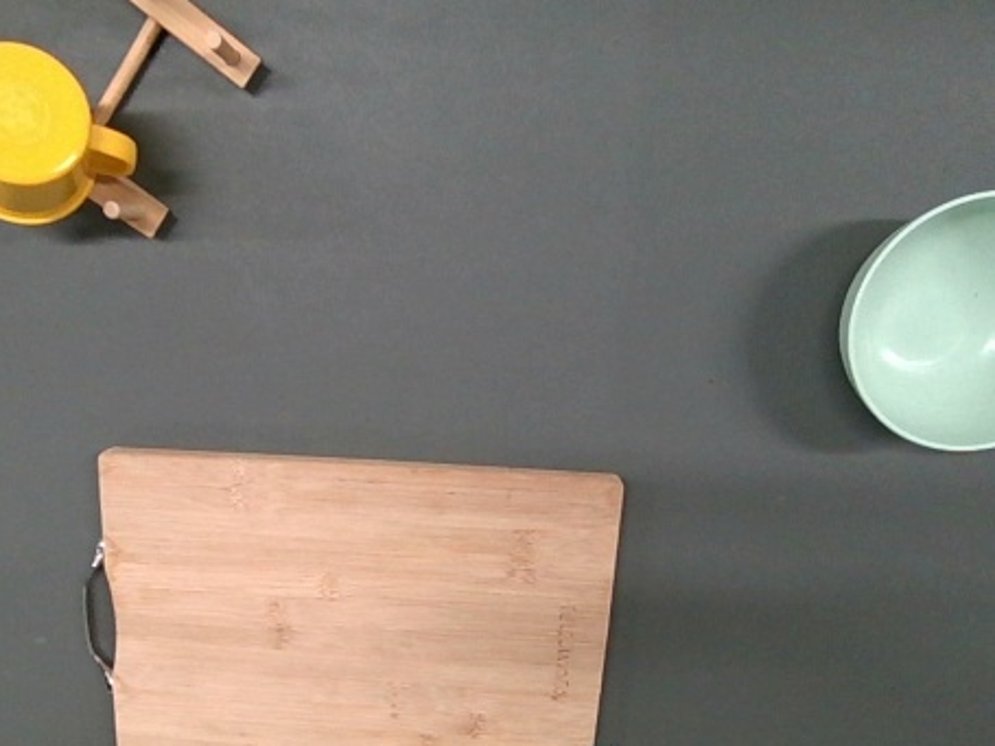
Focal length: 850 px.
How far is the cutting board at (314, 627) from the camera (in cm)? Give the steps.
Actual span ~ 32.5 cm
Endpoints: (117, 617), (604, 643)
Span in pixels = sqrt((604 - 117)**2 + (643 - 617)**2) = 488 px
Depth = focal length * actual span / span in pixels = 850 * 32.5 / 488 = 56.6 cm
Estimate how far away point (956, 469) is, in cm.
51.4
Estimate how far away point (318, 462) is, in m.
0.534
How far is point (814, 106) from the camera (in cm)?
46.9
